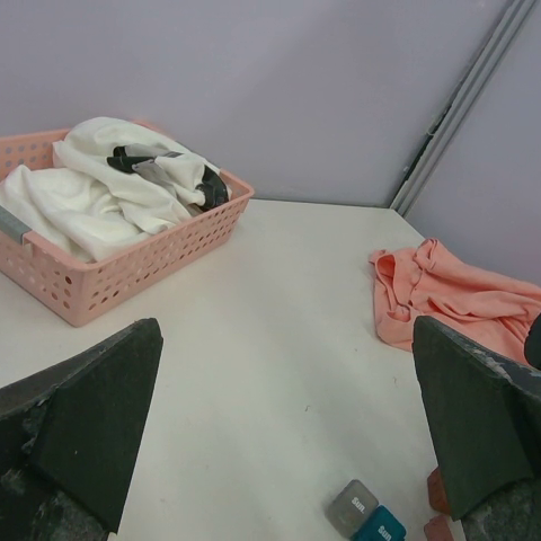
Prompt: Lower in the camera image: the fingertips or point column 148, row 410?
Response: point column 148, row 410

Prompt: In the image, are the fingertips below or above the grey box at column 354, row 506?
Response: above

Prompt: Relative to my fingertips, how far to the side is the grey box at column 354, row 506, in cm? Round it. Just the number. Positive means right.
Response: +5

